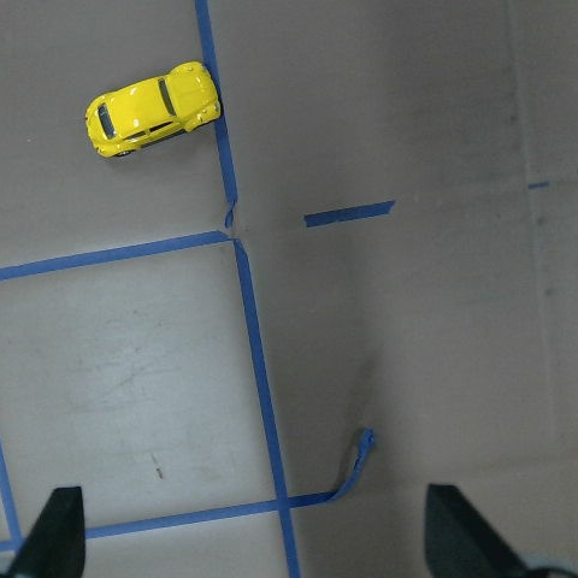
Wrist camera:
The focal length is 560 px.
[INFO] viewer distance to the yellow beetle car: 423 mm
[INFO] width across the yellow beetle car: 44 mm
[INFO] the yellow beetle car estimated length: 104 mm
